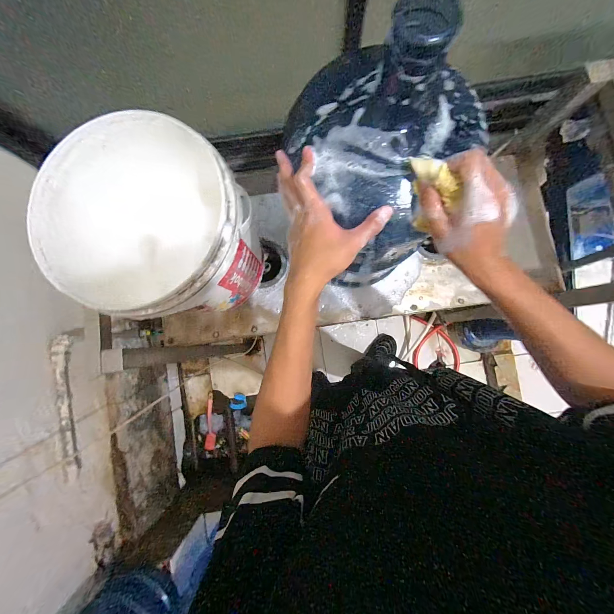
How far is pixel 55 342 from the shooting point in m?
0.74

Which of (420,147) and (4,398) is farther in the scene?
(4,398)

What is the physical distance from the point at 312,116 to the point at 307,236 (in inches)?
5.63

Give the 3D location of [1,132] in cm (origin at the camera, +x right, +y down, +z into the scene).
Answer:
(-61.1, -34.9, 53.9)

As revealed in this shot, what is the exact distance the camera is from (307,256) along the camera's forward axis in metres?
0.31

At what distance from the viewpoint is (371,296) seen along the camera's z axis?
670 mm

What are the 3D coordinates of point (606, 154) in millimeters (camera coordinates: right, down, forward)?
(589, -301, 531)

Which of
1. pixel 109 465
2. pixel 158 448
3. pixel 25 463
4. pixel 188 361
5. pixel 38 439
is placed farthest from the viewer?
pixel 188 361

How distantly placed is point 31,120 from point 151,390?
0.94 m

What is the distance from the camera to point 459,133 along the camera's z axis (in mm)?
304

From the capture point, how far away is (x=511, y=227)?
2.298ft

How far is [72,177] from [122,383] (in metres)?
0.80

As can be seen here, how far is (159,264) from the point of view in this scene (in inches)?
25.64

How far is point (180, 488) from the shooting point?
3.914 feet

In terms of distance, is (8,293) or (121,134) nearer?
(121,134)

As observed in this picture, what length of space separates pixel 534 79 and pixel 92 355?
4.671ft

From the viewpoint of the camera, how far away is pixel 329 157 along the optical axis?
309mm

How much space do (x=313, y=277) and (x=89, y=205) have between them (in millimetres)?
439

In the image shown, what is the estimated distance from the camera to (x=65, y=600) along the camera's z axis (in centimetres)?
68.9

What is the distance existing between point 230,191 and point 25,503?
83.3 centimetres

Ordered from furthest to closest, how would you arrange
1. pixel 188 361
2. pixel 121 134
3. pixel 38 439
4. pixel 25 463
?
pixel 188 361 → pixel 38 439 → pixel 25 463 → pixel 121 134

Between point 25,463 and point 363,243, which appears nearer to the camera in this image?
point 363,243

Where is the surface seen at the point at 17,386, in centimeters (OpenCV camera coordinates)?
(-68.9, 18.8, 64.1)
